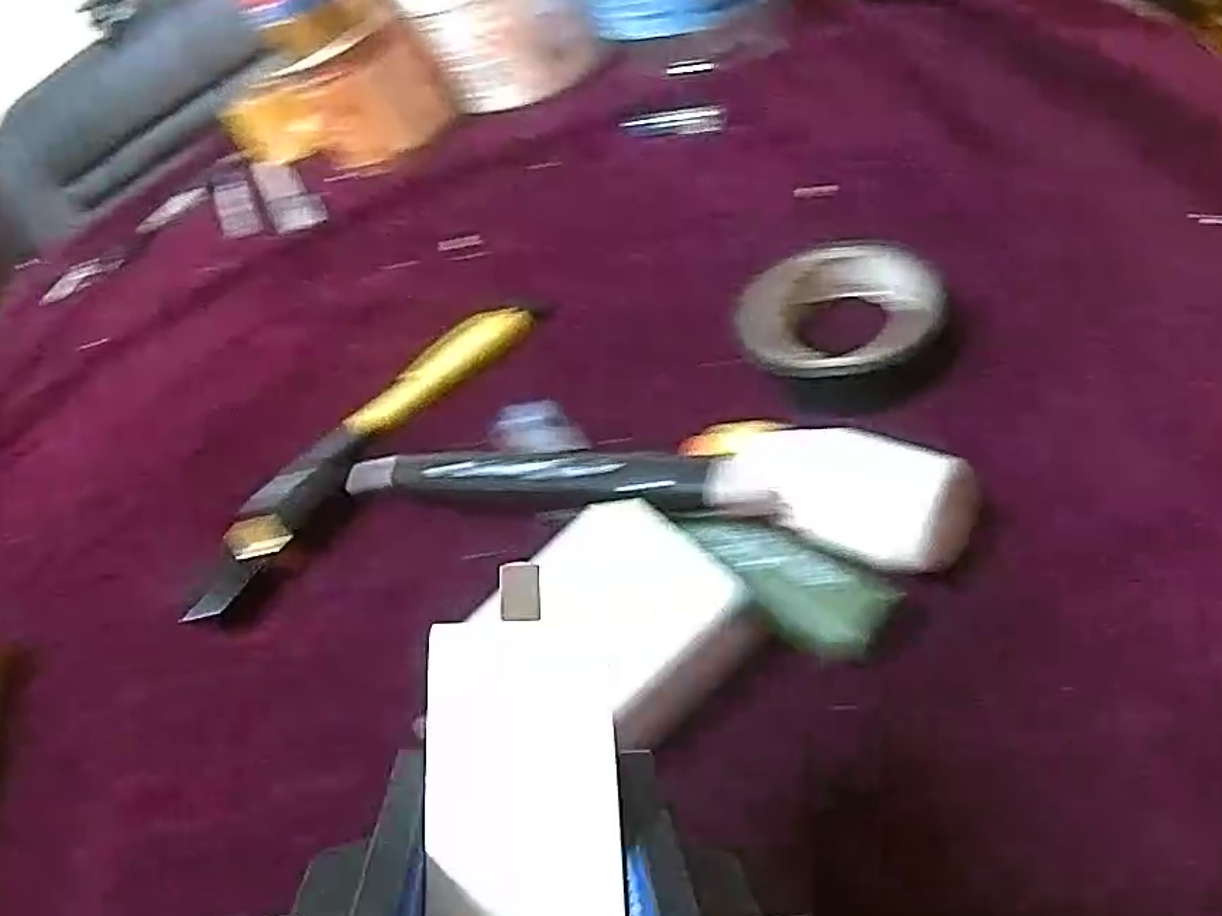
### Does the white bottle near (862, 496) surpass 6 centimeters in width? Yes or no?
No

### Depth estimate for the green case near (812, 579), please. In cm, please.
From the lens, the green case near (812, 579) is about 18.9 centimeters away.

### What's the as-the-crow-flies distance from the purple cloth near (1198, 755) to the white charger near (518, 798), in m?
The purple cloth near (1198, 755) and the white charger near (518, 798) are 0.146 meters apart.

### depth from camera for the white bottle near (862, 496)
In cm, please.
The distance between the lens and the white bottle near (862, 496) is 18.1 centimeters.

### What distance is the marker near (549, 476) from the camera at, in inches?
The depth of the marker near (549, 476) is 9.1 inches.

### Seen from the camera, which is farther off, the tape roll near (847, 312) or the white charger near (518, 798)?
Of the two, the tape roll near (847, 312) and the white charger near (518, 798), the farther is the tape roll.

